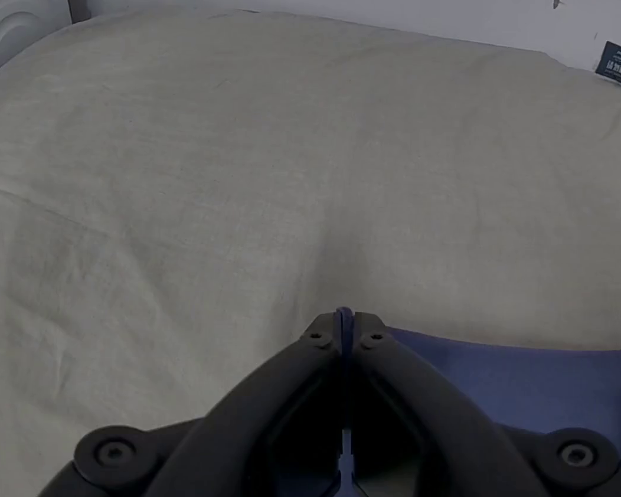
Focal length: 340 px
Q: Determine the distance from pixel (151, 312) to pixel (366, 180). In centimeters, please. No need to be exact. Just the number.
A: 24
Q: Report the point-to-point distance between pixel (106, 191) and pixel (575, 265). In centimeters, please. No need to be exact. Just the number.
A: 50
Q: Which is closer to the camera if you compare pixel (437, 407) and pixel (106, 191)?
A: pixel (437, 407)
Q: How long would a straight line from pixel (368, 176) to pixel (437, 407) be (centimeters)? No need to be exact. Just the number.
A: 30
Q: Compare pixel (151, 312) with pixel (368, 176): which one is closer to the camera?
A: pixel (151, 312)
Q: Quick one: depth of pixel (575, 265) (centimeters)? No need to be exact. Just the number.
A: 27
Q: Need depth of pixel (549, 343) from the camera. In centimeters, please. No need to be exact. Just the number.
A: 23
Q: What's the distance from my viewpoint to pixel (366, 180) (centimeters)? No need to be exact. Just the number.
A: 34
